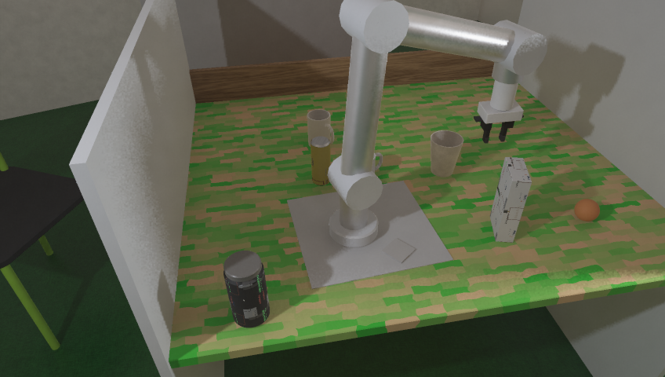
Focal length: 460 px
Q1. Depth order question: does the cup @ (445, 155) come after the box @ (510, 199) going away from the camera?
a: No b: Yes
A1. b: Yes

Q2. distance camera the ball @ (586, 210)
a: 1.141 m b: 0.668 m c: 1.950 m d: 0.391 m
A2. a: 1.141 m

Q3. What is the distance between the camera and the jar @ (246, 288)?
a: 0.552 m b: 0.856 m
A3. b: 0.856 m

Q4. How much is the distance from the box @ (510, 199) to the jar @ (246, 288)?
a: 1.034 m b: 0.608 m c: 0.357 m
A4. b: 0.608 m

